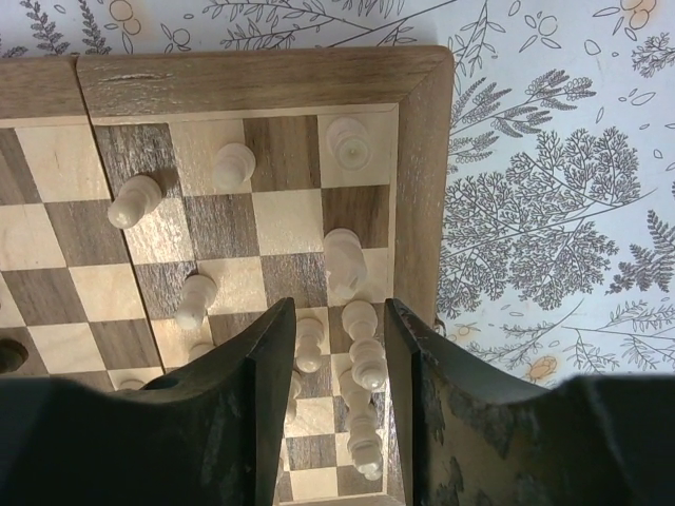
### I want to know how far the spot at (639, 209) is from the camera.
22.4 cm

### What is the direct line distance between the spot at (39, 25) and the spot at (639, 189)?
29.2 cm

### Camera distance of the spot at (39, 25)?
16.6 cm

